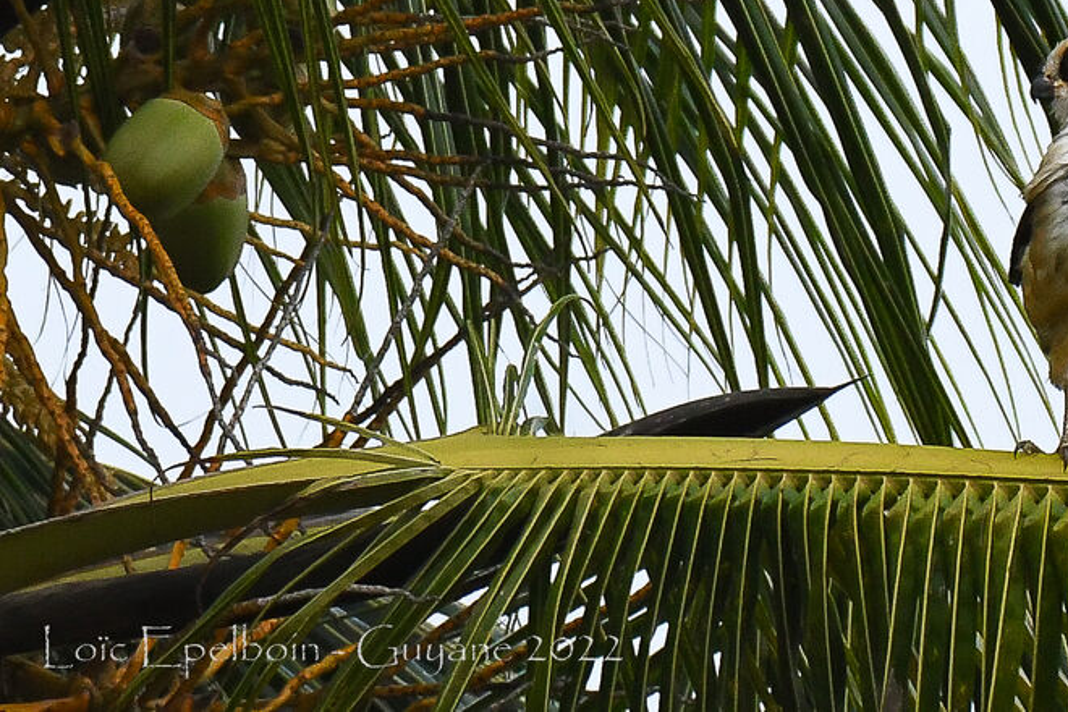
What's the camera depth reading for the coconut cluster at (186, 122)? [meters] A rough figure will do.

2.2

